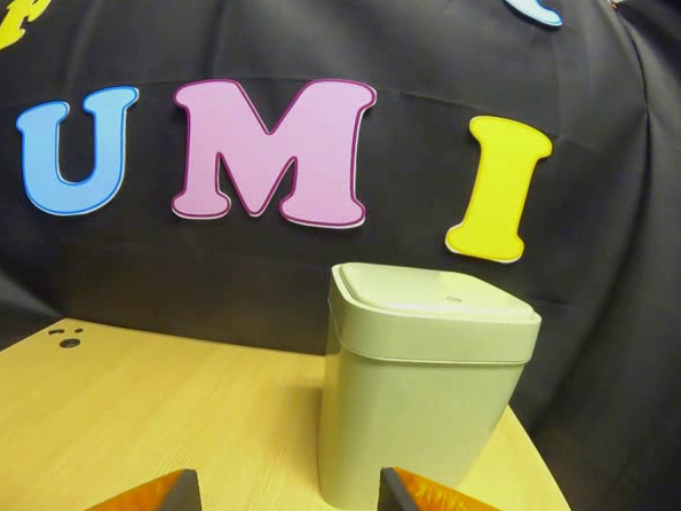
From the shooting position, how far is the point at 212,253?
68.5 cm

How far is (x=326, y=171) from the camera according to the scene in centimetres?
62.1

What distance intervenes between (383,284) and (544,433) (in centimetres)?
72.3

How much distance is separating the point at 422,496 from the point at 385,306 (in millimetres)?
203

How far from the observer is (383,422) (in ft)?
1.026

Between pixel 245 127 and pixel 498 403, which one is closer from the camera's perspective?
pixel 498 403

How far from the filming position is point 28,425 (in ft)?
1.189

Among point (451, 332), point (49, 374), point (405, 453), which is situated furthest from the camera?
point (49, 374)

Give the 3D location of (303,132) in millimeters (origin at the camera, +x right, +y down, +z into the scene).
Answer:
(-55, -241, 599)

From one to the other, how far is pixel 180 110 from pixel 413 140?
16.15 inches

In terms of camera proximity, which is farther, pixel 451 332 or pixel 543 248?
pixel 543 248

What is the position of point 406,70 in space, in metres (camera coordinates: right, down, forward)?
(0.126, -0.371, 0.564)

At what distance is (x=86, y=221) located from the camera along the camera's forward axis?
0.652 metres

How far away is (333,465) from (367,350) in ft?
0.570

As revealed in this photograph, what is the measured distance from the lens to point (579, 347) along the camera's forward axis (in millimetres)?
692

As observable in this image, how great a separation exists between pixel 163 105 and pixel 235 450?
0.672 meters

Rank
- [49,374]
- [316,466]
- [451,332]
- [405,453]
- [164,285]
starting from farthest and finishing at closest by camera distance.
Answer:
[164,285], [49,374], [316,466], [405,453], [451,332]

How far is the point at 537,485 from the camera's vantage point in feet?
1.242

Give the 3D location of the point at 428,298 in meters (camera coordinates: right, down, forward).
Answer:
(0.081, 0.042, 0.330)

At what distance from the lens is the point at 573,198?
2.004 ft

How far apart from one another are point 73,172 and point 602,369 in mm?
1201

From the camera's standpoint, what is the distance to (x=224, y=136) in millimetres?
599

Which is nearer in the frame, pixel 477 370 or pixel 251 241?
pixel 477 370
